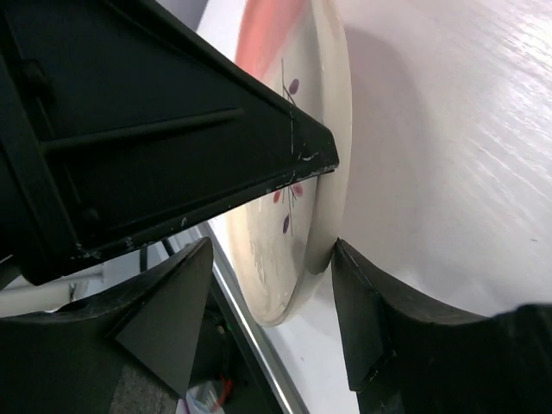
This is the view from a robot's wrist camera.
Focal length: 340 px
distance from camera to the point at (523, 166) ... 0.159 meters
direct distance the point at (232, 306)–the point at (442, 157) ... 0.230 meters
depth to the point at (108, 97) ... 0.077 meters
